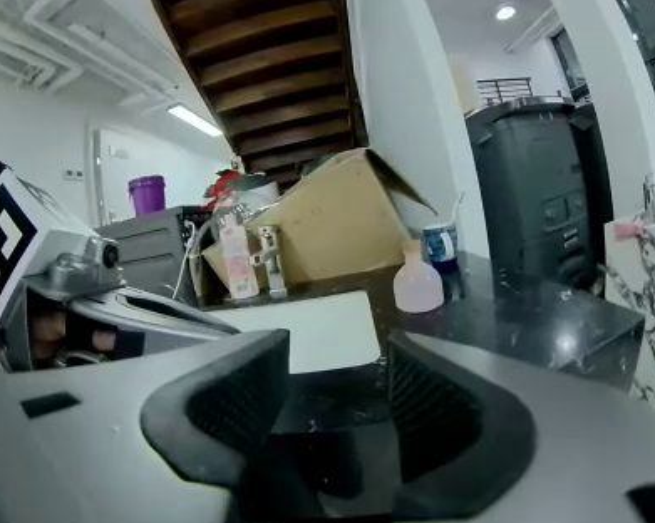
Question: Do you think the spot at [453, 84] or the spot at [312, 10] is closer to the camera?
Answer: The spot at [453, 84].

Question: Which is nearer to the camera, would you say: the spot at [404, 321] or the spot at [366, 82]?
Answer: The spot at [404, 321].

Question: Please determine whether the spot at [531, 205] is closer to the camera than the spot at [469, 79].
Answer: Yes.

Question: Estimate the distance that separates the spot at [273, 153] and the spot at [453, 84].
Answer: 2.14 m.

Question: If I'm looking through this camera, how far away is the spot at [273, 153]?
Answer: 2.51 m.

Question: How far are the spot at [469, 79] and the spot at [366, 82] from each other?
Answer: 0.98 m.

